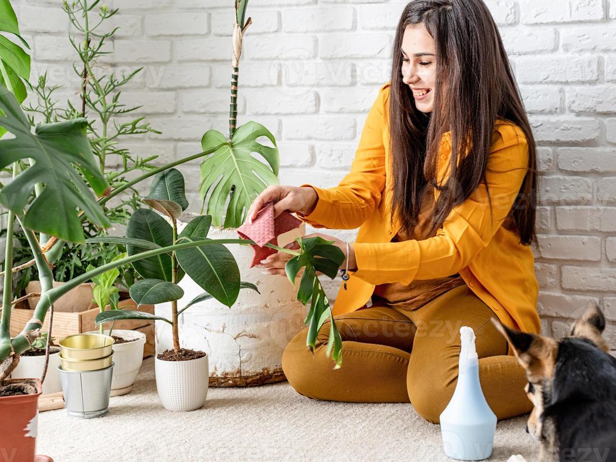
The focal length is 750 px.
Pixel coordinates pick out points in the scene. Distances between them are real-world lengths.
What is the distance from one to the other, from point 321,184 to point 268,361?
0.66 metres

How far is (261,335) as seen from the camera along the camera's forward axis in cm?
234

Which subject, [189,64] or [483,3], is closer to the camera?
[483,3]

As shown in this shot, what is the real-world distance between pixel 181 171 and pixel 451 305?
4.14 ft

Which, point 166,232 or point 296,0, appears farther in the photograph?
point 296,0

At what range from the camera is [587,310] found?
1319mm

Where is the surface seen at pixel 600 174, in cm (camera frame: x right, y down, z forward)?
(93, -18, 234)

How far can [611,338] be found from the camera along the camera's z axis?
2398mm

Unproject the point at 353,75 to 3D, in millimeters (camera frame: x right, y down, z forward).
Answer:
(156, -536, 2571)

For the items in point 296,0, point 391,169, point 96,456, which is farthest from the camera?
point 296,0

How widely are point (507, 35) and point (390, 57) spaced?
388 mm

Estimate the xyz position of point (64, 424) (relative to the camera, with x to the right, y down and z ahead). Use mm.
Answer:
(-650, 516, 2034)

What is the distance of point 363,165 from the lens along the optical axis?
2.34 meters

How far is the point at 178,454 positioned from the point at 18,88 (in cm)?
95

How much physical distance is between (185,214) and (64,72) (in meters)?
0.71

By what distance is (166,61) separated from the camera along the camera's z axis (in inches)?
110

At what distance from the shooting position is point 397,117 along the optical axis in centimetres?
217

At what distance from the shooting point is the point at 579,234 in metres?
2.39

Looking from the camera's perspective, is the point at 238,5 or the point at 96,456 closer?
the point at 96,456

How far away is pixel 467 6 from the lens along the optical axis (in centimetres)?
203

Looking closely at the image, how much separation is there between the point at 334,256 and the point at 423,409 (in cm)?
57

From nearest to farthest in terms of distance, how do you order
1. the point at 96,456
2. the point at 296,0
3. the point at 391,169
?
the point at 96,456, the point at 391,169, the point at 296,0

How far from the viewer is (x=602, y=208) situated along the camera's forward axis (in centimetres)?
235
